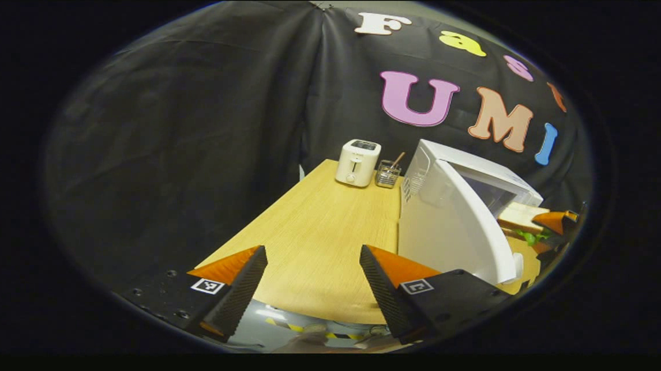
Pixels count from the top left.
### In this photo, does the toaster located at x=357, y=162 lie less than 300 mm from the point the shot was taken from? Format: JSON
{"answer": false}

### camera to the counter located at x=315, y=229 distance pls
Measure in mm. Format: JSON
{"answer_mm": 436}

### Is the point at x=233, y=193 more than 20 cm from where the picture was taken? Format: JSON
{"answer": true}

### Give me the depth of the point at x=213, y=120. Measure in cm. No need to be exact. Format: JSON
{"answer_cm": 41}

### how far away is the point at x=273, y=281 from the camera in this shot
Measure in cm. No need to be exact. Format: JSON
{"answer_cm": 28}

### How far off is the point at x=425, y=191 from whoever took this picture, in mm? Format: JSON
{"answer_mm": 377}

